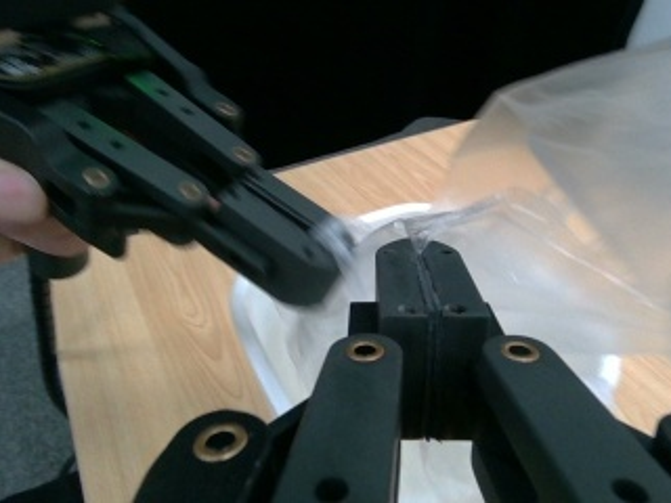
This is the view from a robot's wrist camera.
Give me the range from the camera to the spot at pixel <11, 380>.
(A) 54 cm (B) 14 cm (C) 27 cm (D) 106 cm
D
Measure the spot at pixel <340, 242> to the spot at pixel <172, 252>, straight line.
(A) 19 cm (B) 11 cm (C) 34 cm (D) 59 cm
C
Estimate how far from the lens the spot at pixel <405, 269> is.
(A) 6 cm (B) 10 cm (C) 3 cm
B
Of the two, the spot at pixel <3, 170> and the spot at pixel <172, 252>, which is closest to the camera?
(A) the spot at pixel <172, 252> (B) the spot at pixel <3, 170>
B
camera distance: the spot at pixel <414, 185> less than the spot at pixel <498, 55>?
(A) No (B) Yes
B
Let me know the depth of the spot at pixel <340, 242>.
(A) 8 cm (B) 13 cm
B
